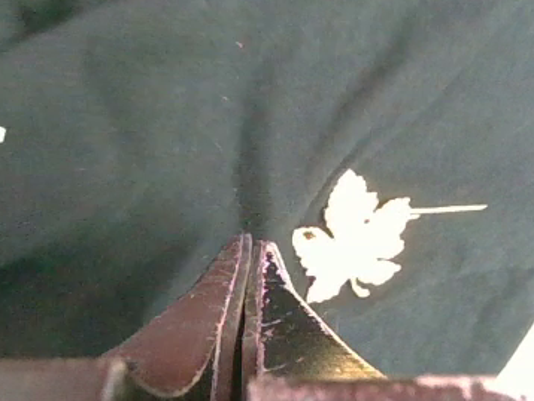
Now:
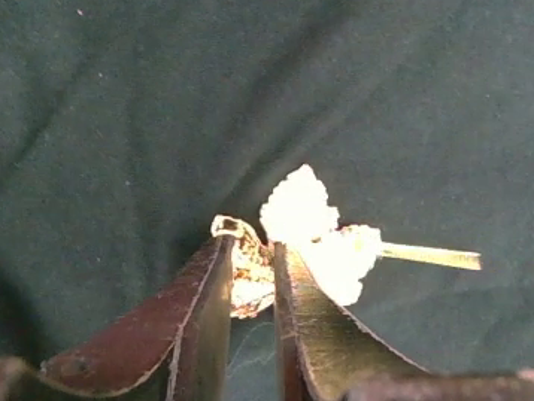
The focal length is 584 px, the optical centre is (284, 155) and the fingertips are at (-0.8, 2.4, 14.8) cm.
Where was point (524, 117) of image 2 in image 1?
[503, 138]
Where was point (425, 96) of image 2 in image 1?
[441, 121]
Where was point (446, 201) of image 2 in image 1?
[457, 201]
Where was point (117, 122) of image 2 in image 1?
[232, 139]
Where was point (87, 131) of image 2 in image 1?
[210, 145]
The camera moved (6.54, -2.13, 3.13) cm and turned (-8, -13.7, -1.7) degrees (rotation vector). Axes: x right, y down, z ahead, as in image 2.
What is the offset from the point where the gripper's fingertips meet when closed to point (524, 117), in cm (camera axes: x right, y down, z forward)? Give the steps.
In image 1: (503, 138)
Lens distortion: small
With the camera's turn undone = (503, 138) rotated by (8, 13.7, 1.7) degrees = (689, 57)
Shift in x = 689 - 524 = 165 px
Pixels from centre = 689 - 284 = 405 px
Depth = (focal length × move right - pixels from centre × move ahead) / shift = (584 × 6.54 - 405 × 3.13) / 165 = (3819.36 - 1267.65) / 165 = 2551.71 / 165 = 15.5 cm
Right of the camera = (x - centre x) × depth / focal length = (524 - 284) × 15.5 / 584 = 6.4 cm
Down from the camera = (y - centre y) × depth / focal length = (117 - 155) × 15.5 / 584 = -1.0 cm
Offset = (right, down, depth) - fingertips = (6.4, -1.0, 15.5) - (-0.8, 2.4, 14.8) = (7.2, -3.4, 0.7) cm
If I closed now, would that point be between the fingertips? no
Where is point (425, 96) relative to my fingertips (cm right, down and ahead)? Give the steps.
In image 1: (441, 121)
Lens distortion: small
With the camera's turn undone = (441, 121) rotated by (8, 13.7, 1.7) degrees = (612, 37)
Shift in x = 612 - 425 = 187 px
Pixels from centre = 612 - 284 = 328 px
Depth = (focal length × move right - pixels from centre × move ahead) / shift = (584 × 6.54 - 328 × 3.13) / 187 = (3819.36 - 1026.64) / 187 = 2792.72 / 187 = 14.9 cm
Right of the camera = (x - centre x) × depth / focal length = (425 - 284) × 14.9 / 584 = 3.6 cm
Down from the camera = (y - centre y) × depth / focal length = (96 - 155) × 14.9 / 584 = -1.5 cm
Offset = (right, down, depth) - fingertips = (3.6, -1.5, 14.9) - (-0.8, 2.4, 14.8) = (4.4, -3.9, 0.1) cm
If I closed now, would that point be between the fingertips? no
